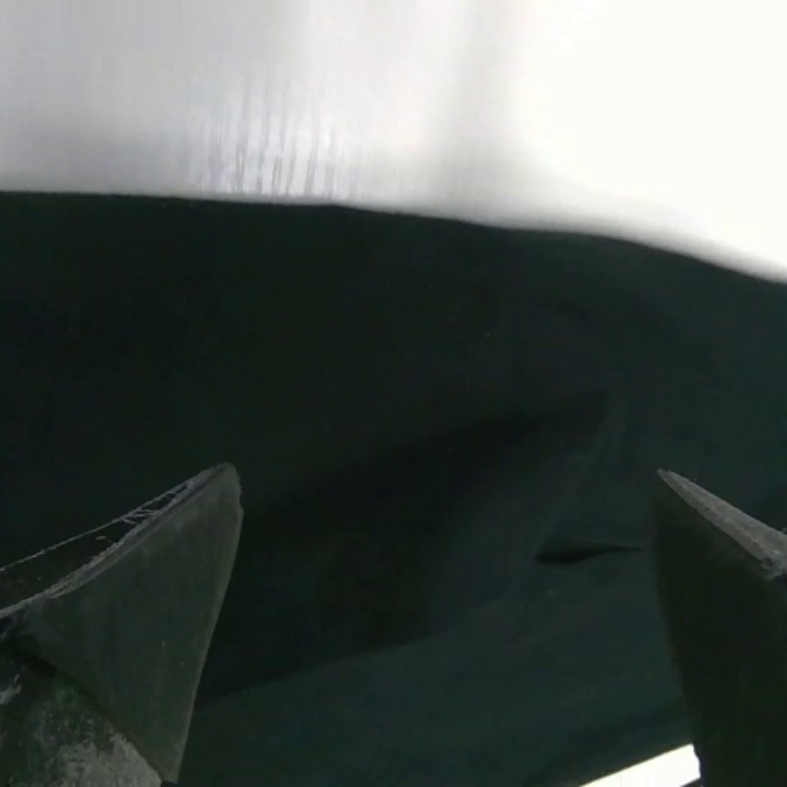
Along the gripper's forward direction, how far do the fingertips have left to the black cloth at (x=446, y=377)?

around 5.5 centimetres

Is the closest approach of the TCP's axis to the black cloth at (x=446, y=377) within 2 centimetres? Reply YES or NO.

NO

